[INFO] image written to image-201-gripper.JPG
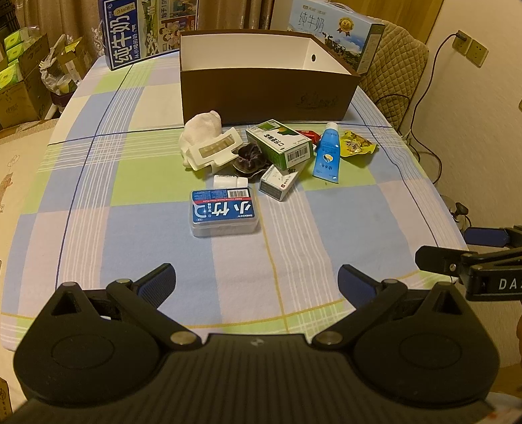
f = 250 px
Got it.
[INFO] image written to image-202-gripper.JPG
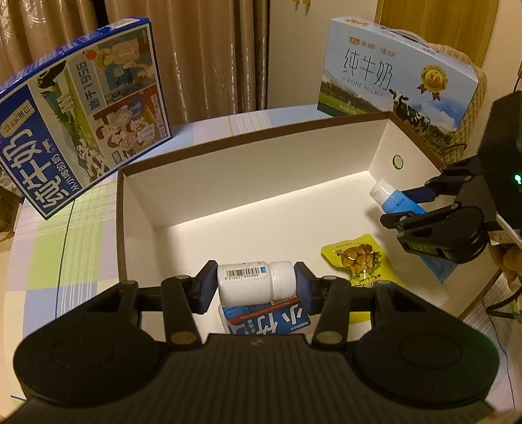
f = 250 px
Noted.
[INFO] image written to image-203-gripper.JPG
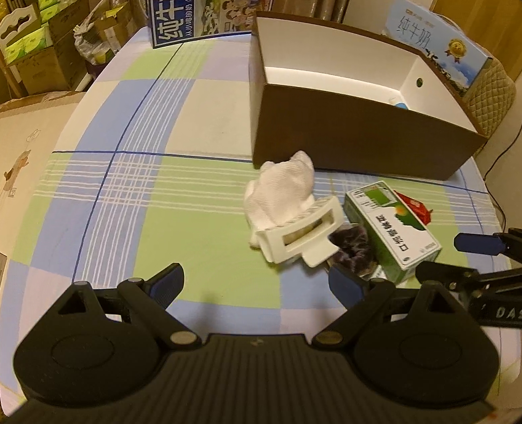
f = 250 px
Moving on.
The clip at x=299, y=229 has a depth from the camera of 0.223 m.
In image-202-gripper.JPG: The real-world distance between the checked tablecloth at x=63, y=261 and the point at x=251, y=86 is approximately 1.204 m.
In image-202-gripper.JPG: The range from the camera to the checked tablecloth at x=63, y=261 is 0.268 m.
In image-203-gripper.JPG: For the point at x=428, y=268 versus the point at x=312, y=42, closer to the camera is the point at x=428, y=268.
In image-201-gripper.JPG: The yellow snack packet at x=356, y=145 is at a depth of 0.441 m.
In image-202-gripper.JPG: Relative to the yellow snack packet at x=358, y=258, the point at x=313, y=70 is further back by 0.476 m.
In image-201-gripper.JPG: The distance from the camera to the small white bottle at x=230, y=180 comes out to 0.338 m.
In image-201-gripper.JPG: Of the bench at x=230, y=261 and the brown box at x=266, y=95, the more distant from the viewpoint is the brown box.
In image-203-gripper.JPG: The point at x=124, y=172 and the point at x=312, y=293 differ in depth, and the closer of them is the point at x=312, y=293.
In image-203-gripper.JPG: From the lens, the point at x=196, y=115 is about 0.332 m away.
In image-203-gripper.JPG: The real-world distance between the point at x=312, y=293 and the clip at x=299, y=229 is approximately 0.069 m.
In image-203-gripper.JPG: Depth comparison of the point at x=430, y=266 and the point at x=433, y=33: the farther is the point at x=433, y=33.
